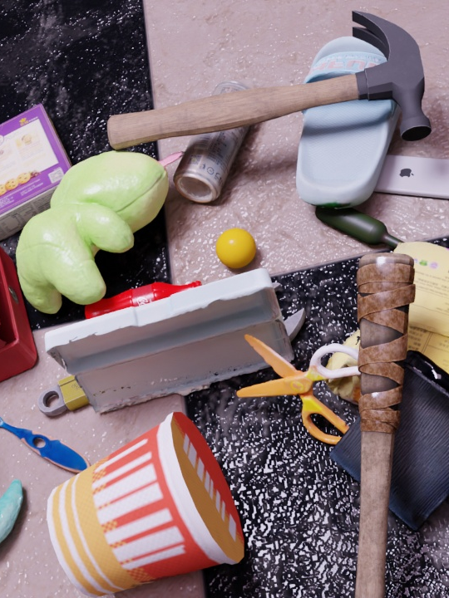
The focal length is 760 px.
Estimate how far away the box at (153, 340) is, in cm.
67.1
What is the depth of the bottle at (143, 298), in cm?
76.5
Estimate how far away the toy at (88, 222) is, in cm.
79.3
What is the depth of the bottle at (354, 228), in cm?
73.7
